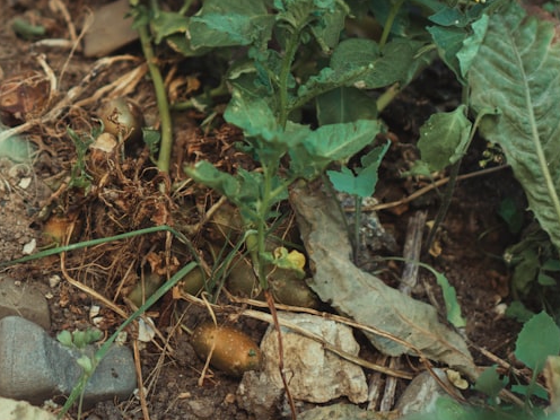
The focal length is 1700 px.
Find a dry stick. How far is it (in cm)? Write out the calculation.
Position in the image: (434, 189)
Edges: (365, 210), (506, 164)
Span in pixels = √((506 − 365)² + (210 − 164)²) = 148 px
Physical span ≈ 10.8 cm
Distance from the camera = focal length × physical span ÷ span in pixels = 1700 × 10.8 ÷ 148 = 124.1 cm
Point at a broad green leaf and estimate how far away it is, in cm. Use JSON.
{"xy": [534, 121], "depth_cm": 115.1}
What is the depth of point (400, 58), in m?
1.171
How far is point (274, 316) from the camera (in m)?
1.139
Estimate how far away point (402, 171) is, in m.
1.244
